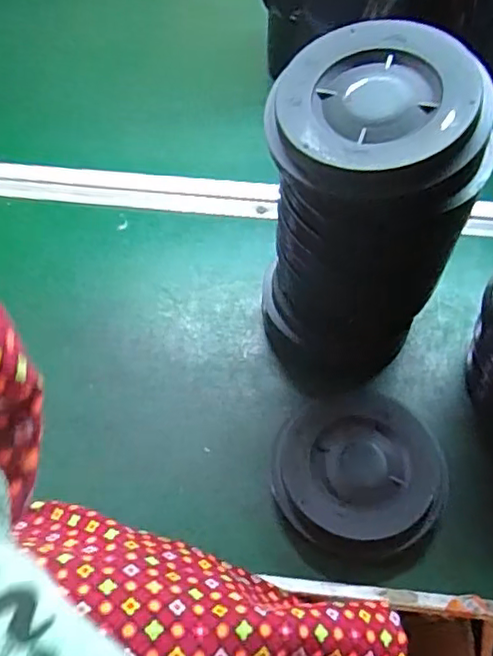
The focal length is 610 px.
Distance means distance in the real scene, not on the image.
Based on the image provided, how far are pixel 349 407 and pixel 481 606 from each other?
158 millimetres

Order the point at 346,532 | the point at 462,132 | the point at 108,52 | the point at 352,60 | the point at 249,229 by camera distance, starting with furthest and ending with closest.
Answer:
the point at 108,52
the point at 249,229
the point at 346,532
the point at 352,60
the point at 462,132

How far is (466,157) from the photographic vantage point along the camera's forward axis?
1.021 ft

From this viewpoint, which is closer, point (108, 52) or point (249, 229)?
point (249, 229)

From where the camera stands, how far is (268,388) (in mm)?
484

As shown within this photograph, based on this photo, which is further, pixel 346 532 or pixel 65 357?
pixel 65 357

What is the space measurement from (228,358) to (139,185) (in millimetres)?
215

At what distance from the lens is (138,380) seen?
494 mm

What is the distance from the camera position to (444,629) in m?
0.430

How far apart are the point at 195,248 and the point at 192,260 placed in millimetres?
15

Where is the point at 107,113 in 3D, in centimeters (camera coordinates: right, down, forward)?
(-21.6, -33.5, 97.0)

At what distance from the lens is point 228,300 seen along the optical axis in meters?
0.539

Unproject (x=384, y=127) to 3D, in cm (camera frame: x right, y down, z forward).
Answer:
(7.3, -10.6, 32.2)

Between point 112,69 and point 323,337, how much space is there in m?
0.657

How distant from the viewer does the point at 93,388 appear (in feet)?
1.597

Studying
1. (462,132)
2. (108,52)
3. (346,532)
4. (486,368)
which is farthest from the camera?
(108,52)

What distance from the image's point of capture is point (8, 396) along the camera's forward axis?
218 millimetres

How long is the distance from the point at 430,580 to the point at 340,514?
0.248 feet

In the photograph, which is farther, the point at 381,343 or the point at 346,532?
the point at 381,343

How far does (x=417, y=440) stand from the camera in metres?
0.432

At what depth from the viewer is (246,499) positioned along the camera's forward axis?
43.7 centimetres

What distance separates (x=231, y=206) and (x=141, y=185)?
0.091 metres

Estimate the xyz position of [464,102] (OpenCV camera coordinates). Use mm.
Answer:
(113, -116, 312)
